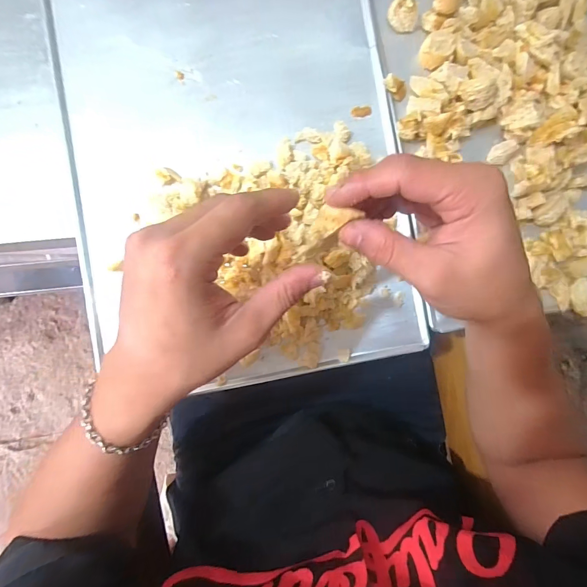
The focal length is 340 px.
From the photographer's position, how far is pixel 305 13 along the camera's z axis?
374 mm

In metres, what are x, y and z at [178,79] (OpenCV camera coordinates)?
(-0.114, -0.215, 0.365)

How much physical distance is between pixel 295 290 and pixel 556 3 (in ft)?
1.642

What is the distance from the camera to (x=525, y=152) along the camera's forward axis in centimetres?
36.8

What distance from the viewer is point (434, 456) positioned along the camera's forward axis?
45.6 centimetres

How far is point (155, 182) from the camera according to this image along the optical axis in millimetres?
343

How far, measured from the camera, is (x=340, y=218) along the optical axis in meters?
0.212

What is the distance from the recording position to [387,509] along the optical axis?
34.5cm

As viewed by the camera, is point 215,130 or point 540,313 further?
point 215,130

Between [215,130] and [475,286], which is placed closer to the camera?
[475,286]

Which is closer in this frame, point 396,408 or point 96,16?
point 96,16

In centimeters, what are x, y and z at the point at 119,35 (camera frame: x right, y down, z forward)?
(-17.3, -25.8, 36.9)

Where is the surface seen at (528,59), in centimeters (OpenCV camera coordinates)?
(25.2, -24.7, 35.8)

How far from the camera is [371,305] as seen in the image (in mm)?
352

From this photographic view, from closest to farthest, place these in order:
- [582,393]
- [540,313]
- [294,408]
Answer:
[540,313], [294,408], [582,393]

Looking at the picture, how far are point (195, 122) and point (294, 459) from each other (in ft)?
1.315

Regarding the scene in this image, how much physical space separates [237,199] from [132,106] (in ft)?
0.832

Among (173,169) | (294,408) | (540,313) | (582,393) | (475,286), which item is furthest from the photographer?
(582,393)

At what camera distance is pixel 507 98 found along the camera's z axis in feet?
1.190

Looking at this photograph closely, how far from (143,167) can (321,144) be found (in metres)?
0.177

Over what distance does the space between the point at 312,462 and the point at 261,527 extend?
9.1 cm

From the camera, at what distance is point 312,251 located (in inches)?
8.90

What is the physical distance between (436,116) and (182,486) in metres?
0.584
